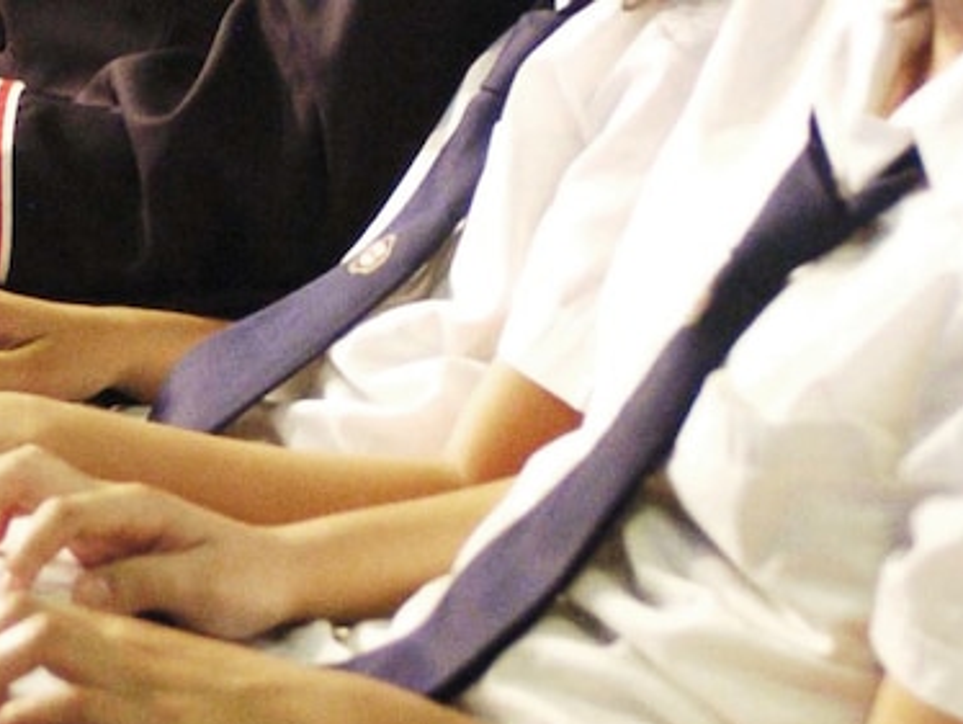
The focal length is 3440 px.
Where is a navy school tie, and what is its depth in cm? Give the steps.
Position in the image: (632, 434)
Endpoints: (415, 691), (910, 150)
Span in the image = √((910 − 415)² + (691 − 150)²) = 733 px
Actual span ≈ 29.8 cm
Distance from the camera = focal length × actual span / span in the image = 3440 × 29.8 / 733 = 139.9 cm
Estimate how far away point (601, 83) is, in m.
1.61
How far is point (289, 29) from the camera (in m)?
1.77
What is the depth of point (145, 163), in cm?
177.4
